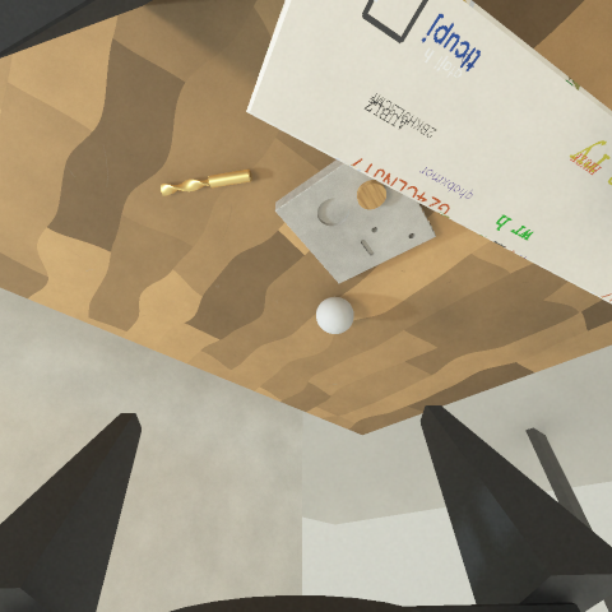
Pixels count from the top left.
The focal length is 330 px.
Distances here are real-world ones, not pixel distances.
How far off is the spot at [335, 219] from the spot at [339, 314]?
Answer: Approx. 9.9 centimeters.
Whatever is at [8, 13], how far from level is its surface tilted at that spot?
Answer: Approx. 0 degrees.
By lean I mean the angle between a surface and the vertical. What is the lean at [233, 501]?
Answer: Approx. 0 degrees.
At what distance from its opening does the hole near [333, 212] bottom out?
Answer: Approx. 0.4 centimeters.
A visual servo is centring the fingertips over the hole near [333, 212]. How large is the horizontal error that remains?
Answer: Approx. 4.3 centimeters.
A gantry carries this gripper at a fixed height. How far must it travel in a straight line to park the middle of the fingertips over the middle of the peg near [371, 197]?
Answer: Approx. 6.1 centimeters.
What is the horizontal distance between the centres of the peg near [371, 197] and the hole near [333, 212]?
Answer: Approx. 3.2 centimeters.
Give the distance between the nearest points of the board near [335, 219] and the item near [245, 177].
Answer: Approx. 2.8 centimeters.
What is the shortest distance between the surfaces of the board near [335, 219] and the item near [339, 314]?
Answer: Approx. 2.1 centimeters.
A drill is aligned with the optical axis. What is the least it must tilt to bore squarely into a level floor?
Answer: Approx. 47 degrees.
